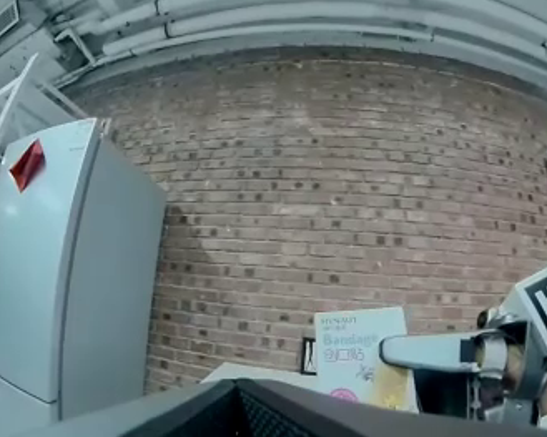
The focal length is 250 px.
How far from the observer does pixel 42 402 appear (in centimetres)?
37.4

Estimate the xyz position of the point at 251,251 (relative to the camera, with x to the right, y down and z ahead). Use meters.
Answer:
(-0.094, 0.146, 1.099)

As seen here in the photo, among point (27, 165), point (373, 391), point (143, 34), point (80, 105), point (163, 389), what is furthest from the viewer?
point (80, 105)

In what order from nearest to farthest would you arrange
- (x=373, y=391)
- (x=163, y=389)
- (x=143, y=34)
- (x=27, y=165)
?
(x=373, y=391) → (x=27, y=165) → (x=163, y=389) → (x=143, y=34)

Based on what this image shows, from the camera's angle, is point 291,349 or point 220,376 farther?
point 291,349

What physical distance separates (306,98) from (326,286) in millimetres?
979

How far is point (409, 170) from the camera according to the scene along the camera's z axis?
117.4 centimetres

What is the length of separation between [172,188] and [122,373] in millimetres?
907

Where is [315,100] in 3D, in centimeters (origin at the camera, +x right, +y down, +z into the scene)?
(23.2, -63.5, 133.0)

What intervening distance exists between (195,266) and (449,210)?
1.22m

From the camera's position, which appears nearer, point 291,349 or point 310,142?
point 291,349

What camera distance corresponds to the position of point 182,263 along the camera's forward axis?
1.10 meters

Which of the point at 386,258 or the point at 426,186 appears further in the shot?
the point at 426,186

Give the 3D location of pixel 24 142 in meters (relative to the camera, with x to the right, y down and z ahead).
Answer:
(-0.874, -0.322, 0.635)

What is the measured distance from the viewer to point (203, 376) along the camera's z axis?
0.93m

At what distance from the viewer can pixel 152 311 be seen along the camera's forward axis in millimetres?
1036

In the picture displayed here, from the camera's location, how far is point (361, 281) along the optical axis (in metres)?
1.03

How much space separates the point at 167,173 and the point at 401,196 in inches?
45.74

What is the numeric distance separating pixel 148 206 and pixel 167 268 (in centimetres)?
31.7

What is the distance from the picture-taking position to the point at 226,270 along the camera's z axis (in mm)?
1080

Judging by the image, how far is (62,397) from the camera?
436 mm

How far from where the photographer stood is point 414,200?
1.13 m

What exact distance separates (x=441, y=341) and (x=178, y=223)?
1159 millimetres
